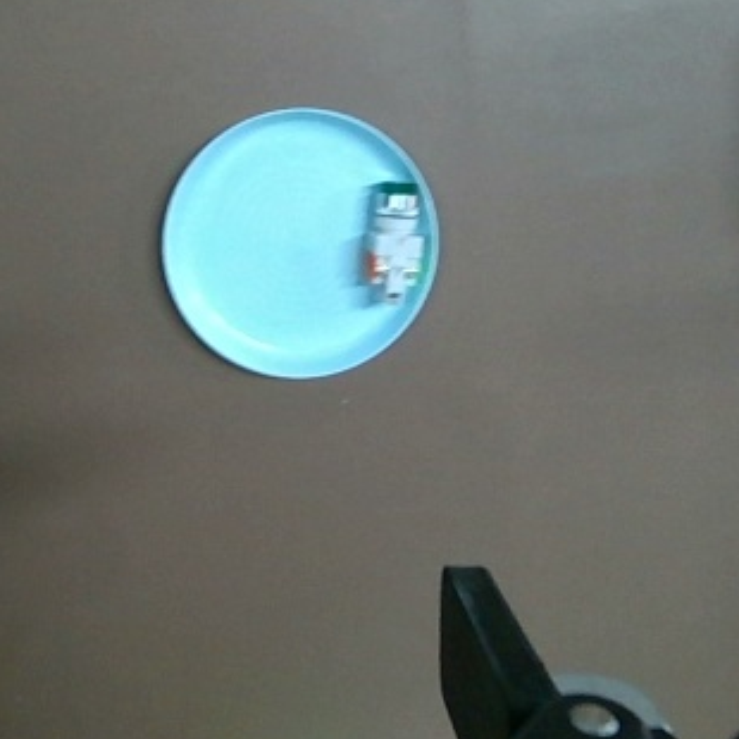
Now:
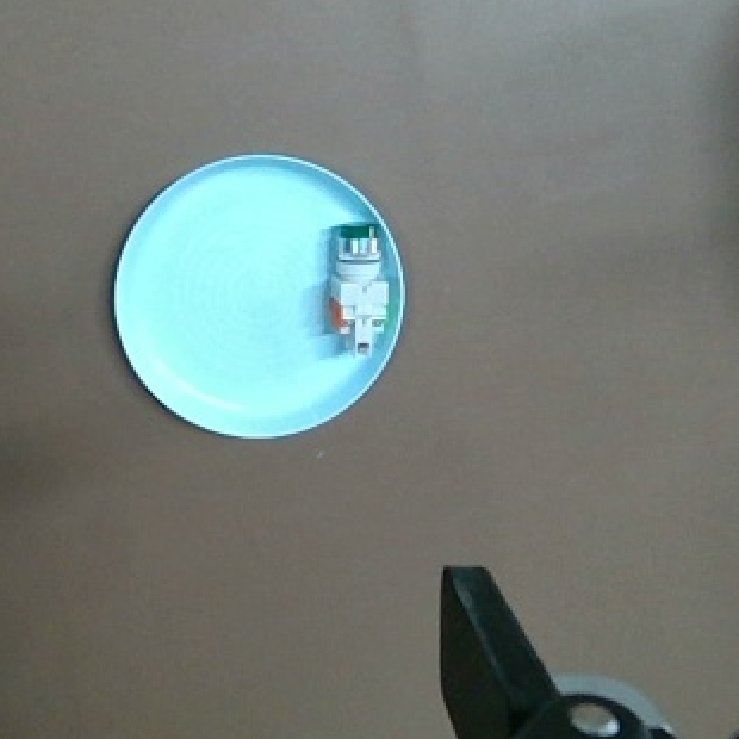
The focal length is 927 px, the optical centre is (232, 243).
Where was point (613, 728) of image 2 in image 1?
on the gripper
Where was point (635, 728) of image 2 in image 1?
on the gripper
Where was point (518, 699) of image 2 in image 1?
on the gripper
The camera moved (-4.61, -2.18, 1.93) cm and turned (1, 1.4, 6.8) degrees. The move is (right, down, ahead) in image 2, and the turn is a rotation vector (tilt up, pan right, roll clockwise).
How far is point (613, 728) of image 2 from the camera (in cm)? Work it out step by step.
Match in image 1: it moves with the camera, so can't triangulate
Depth ~ 10.2 cm
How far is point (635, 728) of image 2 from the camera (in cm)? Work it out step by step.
Match in image 1: it moves with the camera, so can't triangulate
Depth ~ 10.3 cm
